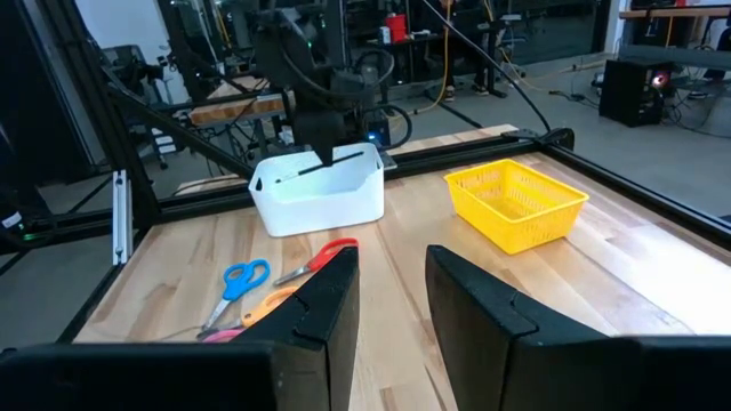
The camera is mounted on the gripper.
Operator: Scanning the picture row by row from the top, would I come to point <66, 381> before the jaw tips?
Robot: no
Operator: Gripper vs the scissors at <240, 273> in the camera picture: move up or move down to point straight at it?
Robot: down
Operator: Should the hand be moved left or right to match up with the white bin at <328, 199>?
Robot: left
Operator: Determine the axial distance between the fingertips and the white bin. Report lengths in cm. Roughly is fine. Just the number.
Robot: 40
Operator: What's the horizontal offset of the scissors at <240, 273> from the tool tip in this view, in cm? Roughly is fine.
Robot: left by 17
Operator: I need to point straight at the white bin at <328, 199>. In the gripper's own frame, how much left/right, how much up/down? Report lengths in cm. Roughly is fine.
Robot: left by 6; down by 12
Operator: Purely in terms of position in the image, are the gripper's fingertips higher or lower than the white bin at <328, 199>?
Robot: lower
